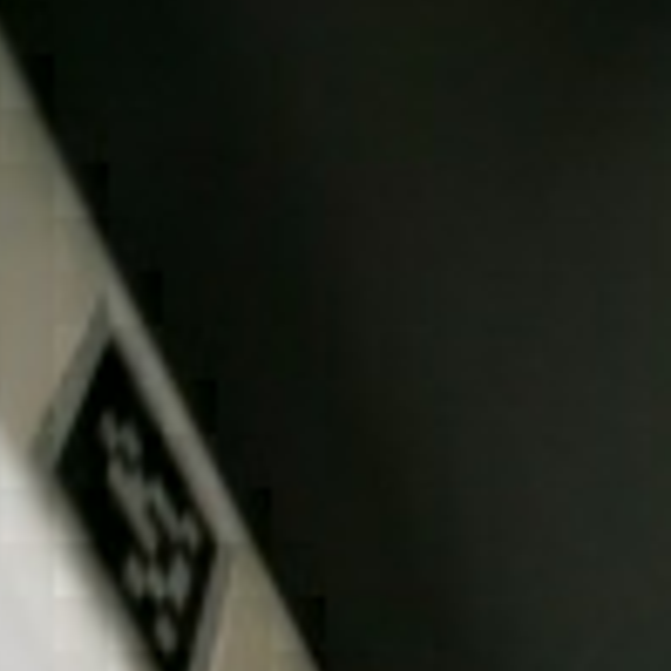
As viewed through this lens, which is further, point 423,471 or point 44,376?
point 423,471

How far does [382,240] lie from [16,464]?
0.150 feet

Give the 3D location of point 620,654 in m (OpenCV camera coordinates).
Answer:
(0.038, 0.024, 0.143)

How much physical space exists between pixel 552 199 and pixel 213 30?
0.043m

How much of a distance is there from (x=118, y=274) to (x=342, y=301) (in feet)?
0.092

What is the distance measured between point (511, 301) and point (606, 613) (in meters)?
0.029

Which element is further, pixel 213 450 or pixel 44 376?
pixel 213 450

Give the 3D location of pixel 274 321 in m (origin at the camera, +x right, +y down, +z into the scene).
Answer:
(-0.008, -0.001, 0.137)

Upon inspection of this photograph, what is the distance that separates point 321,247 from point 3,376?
0.039 m

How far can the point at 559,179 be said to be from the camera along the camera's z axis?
129 mm

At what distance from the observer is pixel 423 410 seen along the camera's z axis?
0.452 feet

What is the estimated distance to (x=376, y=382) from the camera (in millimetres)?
138

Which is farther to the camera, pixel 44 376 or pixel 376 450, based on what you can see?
pixel 376 450

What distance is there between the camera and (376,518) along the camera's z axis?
14.2 centimetres

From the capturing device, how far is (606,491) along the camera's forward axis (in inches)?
5.43

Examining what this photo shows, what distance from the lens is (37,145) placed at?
13.2 cm

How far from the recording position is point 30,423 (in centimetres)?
11.4

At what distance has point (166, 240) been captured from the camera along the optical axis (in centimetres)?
13.6

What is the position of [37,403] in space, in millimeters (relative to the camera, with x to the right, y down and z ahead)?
(-31, 4, 116)

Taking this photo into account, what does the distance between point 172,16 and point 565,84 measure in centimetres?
4.7

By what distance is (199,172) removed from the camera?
13.4 cm
